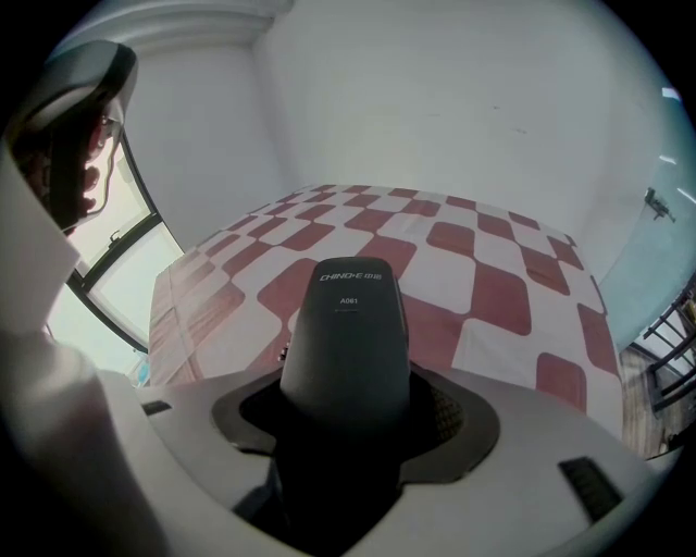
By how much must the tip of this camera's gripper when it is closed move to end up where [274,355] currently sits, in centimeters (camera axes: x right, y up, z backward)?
(-5.6, -1.1, -1.7)

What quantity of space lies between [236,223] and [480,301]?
55.4cm

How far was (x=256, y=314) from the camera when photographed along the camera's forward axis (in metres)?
0.16

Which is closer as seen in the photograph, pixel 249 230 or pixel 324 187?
pixel 249 230

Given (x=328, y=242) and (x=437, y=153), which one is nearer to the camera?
(x=328, y=242)

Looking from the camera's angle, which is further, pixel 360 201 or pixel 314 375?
pixel 360 201

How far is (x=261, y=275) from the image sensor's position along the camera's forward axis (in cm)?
20.5

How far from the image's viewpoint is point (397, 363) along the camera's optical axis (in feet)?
0.28

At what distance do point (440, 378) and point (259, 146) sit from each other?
1125 mm

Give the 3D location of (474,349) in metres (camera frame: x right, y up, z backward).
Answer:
(0.096, -0.055, -0.103)

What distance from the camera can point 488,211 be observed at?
26.2 centimetres

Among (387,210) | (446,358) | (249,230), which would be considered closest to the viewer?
(446,358)

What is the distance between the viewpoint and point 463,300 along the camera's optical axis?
0.446 feet

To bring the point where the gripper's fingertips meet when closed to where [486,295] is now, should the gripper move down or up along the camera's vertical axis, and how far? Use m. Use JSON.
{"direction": "up", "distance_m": 0.037}

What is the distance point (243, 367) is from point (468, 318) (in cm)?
20.1

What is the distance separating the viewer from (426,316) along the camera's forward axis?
13.2 centimetres

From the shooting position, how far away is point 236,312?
0.536 feet

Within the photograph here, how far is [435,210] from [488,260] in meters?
0.16

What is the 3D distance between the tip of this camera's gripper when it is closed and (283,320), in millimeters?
72

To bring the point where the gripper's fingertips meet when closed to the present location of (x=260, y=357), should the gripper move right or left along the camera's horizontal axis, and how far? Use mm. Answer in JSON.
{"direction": "left", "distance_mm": 69}

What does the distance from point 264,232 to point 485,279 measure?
1.230 feet

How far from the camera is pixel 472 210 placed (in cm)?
26.9

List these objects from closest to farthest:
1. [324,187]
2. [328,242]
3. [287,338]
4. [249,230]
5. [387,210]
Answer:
[287,338], [328,242], [387,210], [249,230], [324,187]

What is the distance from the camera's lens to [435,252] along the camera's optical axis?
0.19 metres

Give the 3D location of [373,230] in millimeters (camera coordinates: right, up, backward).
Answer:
(38, 76, -248)

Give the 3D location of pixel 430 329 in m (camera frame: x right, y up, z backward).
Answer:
(0.066, -0.041, -0.123)

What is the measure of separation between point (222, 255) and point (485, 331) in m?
0.41
